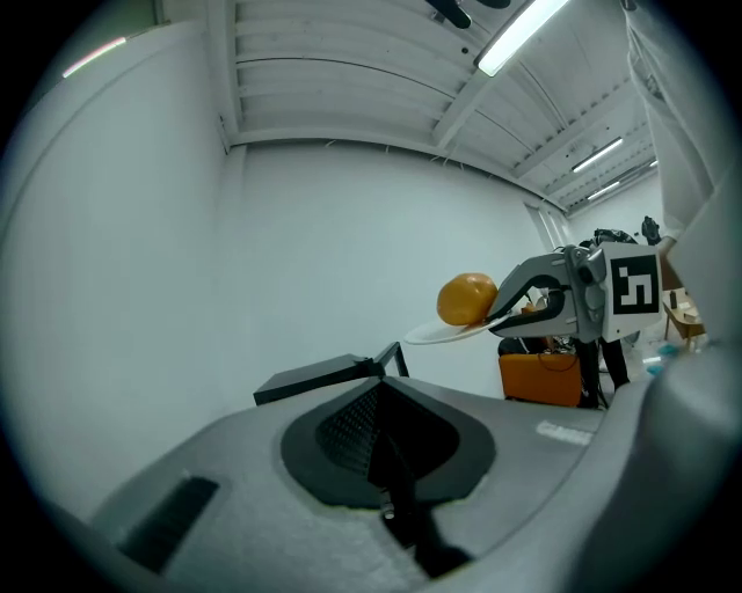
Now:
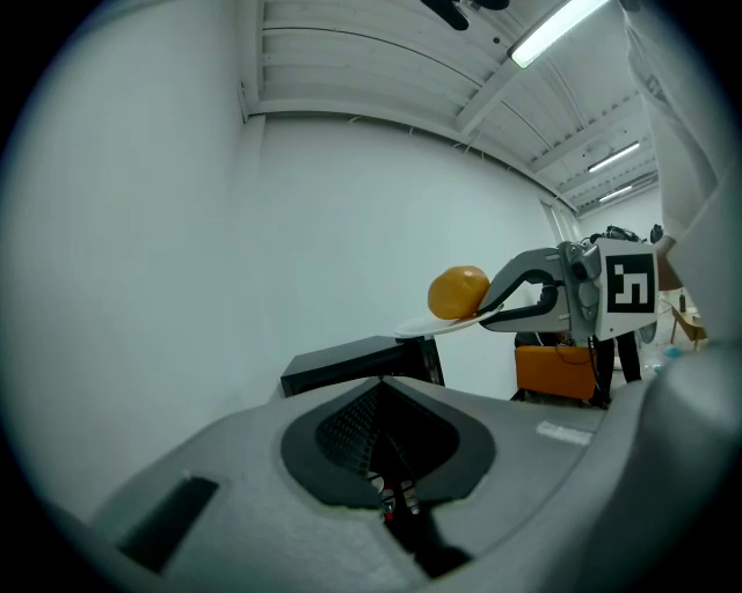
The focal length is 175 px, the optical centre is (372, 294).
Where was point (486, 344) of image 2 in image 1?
[470, 355]
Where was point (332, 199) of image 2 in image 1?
[308, 226]
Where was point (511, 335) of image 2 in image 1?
[498, 343]
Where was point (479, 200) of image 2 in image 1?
[457, 212]
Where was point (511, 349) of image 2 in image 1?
[496, 358]
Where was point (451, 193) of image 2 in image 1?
[427, 209]
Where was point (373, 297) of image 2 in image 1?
[347, 316]
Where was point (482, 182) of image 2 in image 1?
[462, 193]
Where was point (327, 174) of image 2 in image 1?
[304, 201]
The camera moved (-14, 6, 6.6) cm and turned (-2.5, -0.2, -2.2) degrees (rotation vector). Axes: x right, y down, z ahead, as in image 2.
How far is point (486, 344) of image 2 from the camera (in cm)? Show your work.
In image 1: (470, 355)
Lens distortion: too large to triangulate
Depth ≈ 108.2 cm
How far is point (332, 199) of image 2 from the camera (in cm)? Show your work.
In image 1: (308, 226)
Lens distortion: too large to triangulate
Depth ≈ 87.9 cm
